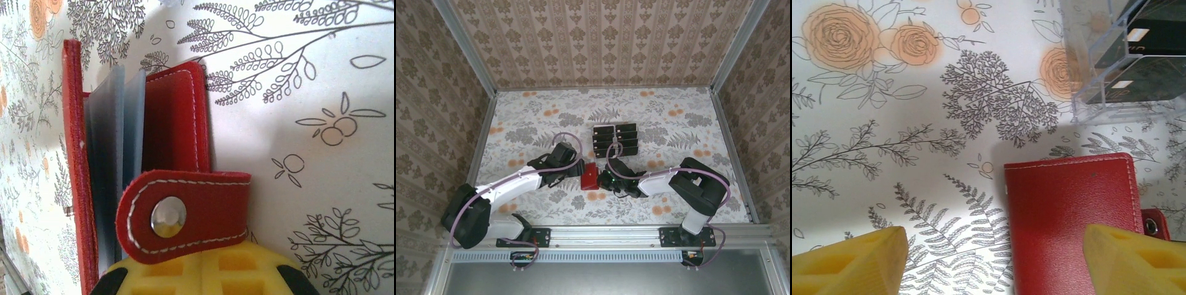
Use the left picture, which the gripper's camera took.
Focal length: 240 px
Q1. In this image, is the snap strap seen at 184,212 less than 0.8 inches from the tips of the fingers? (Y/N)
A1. N.

